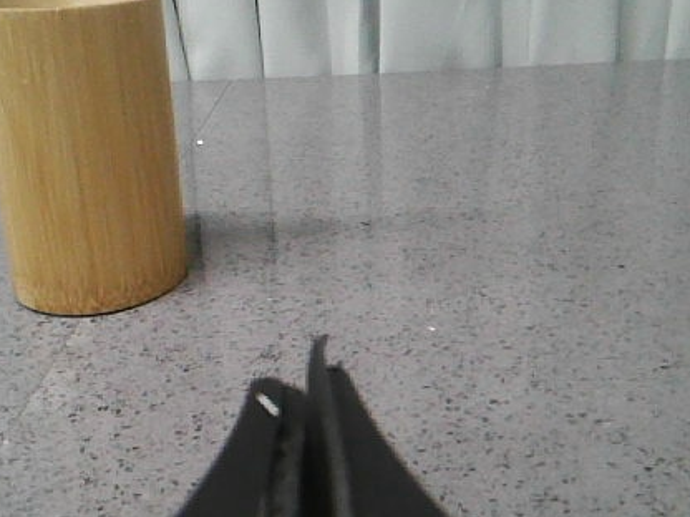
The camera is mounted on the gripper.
- More than 30 inches between the camera and point x=299, y=302? Write 1 for yes and 0 for no.
- 0
- How much is the distance from the cylinder near x=80, y=146 to point x=387, y=242, in inches?
- It's about 6.3 inches.
- I'm wondering how far point x=163, y=393 is from point x=422, y=302. Use inches.
- Roughly 4.6 inches in a straight line.
